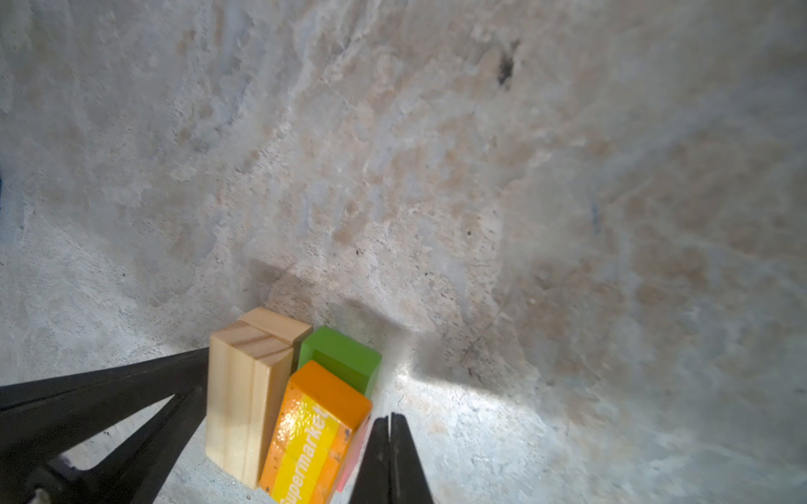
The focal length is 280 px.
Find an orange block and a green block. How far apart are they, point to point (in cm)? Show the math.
Orange block: pixel (323, 415), depth ~ 9.4 cm
Green block: pixel (340, 354), depth ~ 10.9 cm
Offset across the image ~ 1.5 cm
Depth offset = 10.9 - 9.4 = 1.5 cm
Total distance = sqrt(offset across the image**2 + depth offset**2) = sqrt(1.5**2 + 1.5**2) = 2.1 cm
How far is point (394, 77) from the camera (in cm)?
9.2
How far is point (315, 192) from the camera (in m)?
0.11
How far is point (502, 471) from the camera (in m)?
0.11
